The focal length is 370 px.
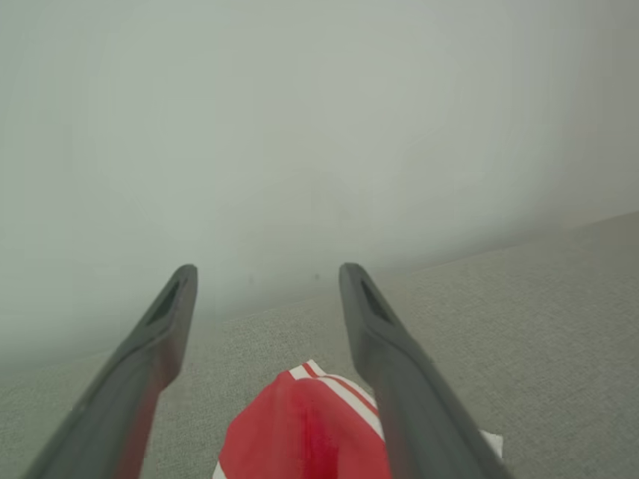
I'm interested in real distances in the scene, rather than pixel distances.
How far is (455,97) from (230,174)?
267mm

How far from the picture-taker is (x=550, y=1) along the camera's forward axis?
42.8cm

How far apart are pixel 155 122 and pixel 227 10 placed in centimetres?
10.9

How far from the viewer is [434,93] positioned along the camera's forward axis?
1.382 feet

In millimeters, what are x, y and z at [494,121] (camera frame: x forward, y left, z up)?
(477, -210, 142)

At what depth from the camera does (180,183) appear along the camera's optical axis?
343 mm

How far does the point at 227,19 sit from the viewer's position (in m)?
0.299

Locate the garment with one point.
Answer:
[300, 443]

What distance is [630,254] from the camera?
458 millimetres

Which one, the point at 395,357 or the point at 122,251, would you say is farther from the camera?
the point at 122,251

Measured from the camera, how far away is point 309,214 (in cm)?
42.7

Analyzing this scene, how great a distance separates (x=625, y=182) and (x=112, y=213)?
77.5 centimetres

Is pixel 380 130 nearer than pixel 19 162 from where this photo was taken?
No

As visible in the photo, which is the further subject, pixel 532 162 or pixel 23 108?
pixel 532 162

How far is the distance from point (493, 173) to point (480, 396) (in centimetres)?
35.4

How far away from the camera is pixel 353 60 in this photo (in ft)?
1.195

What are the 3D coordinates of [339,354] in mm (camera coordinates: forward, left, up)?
(275, -15, -88)

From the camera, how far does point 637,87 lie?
0.553m
